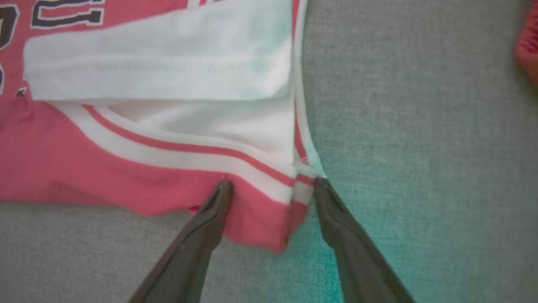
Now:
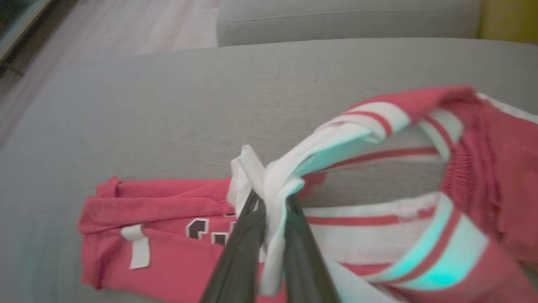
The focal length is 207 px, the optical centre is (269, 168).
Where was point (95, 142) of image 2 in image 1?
out of view
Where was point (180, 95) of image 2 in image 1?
out of view
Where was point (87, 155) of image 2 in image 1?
out of view
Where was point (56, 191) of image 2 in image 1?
out of view
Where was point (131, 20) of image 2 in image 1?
out of view
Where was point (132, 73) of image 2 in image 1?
out of view
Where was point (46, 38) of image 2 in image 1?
out of view
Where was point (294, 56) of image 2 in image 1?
out of view
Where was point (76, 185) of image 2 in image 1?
out of view
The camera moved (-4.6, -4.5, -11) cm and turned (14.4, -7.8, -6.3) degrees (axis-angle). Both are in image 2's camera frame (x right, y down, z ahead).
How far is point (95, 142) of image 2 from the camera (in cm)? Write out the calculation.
Match in image 1: out of view, so can't triangulate
Estimated depth ≈ 35.5 cm
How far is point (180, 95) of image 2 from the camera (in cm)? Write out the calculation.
Match in image 1: out of view, so can't triangulate
Estimated depth ≈ 34.0 cm
